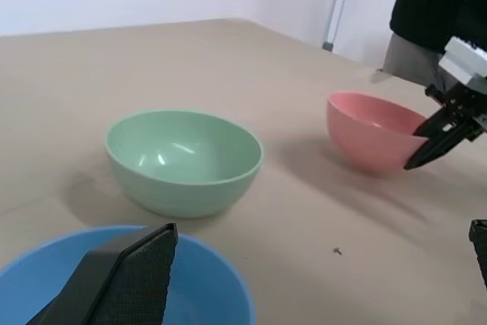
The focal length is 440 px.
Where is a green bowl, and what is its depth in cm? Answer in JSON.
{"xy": [185, 163], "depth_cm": 41.4}
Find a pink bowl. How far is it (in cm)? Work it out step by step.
Location: (371, 129)
Edges: (327, 119), (417, 149)
Size in pixels = sqrt((417 - 327)^2 + (149 - 119)^2) = 95 px
True size: about 9.9 cm
Distance from the camera = focal length * true size / size in pixels = 440 * 9.9 / 95 = 45.9 cm
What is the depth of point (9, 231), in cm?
31.3
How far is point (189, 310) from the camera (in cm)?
25.4
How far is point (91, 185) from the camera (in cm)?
37.3
